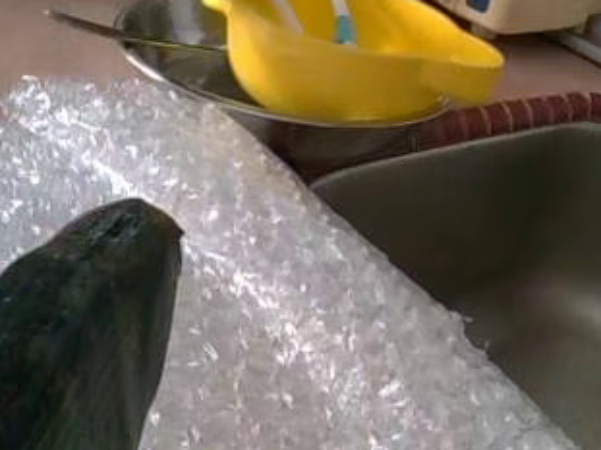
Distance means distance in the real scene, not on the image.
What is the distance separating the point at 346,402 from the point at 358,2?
9.81 inches

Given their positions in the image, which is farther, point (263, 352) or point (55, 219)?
point (55, 219)

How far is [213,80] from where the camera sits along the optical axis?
1.153ft

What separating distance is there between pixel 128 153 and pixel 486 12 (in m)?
0.299

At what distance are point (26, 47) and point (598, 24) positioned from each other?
432mm

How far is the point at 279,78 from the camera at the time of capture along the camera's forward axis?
0.319 metres

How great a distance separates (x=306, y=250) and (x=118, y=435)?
162 mm

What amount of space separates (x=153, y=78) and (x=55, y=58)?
9.7cm

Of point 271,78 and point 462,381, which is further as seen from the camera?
point 271,78

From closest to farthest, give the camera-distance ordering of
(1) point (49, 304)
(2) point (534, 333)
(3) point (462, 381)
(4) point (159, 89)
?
1. (1) point (49, 304)
2. (3) point (462, 381)
3. (4) point (159, 89)
4. (2) point (534, 333)

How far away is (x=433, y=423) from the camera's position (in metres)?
0.195

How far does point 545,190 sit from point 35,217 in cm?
34.6

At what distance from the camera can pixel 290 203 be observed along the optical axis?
263 mm

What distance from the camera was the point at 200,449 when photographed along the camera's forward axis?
7.10 inches

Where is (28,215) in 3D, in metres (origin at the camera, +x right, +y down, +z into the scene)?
(-0.084, -0.003, 0.245)

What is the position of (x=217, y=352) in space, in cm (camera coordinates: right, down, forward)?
(-2.2, 3.3, 20.7)

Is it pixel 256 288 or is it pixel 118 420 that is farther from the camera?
pixel 256 288

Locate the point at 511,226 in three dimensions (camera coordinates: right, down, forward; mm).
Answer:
(136, 1, 495)

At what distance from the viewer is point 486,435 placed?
0.194m

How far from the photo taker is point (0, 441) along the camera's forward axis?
0.061 m

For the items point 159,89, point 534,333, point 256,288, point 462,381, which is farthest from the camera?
point 534,333

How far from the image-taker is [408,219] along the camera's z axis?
1.404 feet

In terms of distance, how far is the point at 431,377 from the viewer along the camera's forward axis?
0.681 ft
